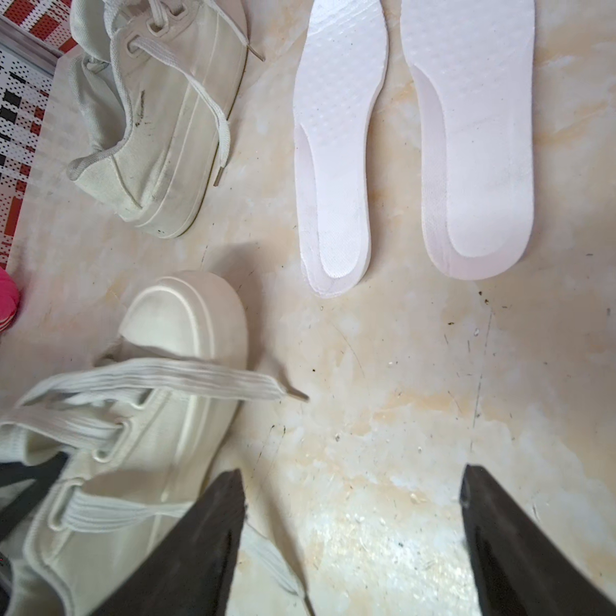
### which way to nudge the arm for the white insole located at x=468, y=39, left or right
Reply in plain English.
Right!

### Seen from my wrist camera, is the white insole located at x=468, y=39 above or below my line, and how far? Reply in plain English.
Nudge it 13.0 cm up.

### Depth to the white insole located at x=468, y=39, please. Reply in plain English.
Looks like 22.3 cm.

